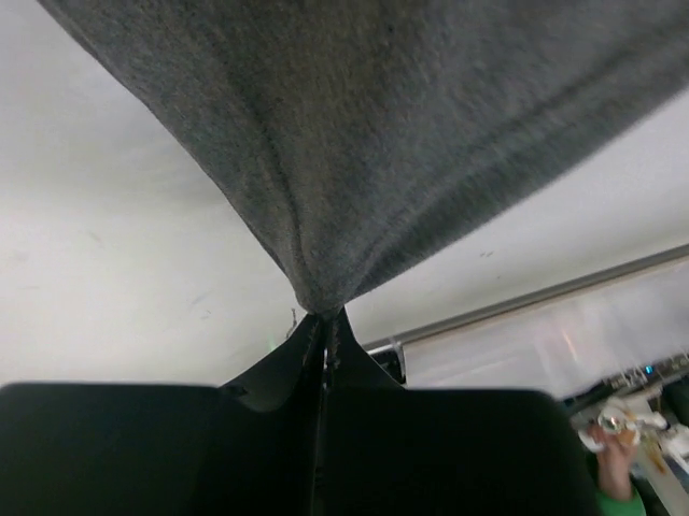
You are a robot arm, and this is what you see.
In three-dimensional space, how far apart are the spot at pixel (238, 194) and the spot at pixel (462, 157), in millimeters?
Just about 85 mm.
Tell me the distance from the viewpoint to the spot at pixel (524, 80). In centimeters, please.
That's 14.0 cm.
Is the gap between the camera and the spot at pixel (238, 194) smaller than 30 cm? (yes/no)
Yes
